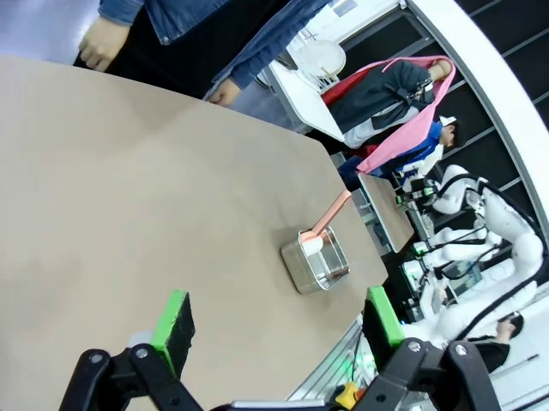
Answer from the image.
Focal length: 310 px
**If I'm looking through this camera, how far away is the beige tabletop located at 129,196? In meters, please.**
0.39 metres

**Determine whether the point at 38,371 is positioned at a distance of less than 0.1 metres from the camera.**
nope

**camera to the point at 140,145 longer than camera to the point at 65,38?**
nope

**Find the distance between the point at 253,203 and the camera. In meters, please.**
0.62 metres

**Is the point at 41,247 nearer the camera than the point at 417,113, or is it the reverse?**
the point at 41,247

